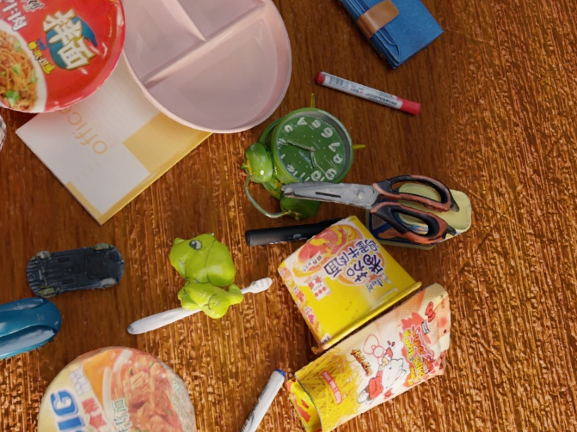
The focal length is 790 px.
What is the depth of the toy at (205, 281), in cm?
89.5
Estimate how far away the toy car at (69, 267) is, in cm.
86.2
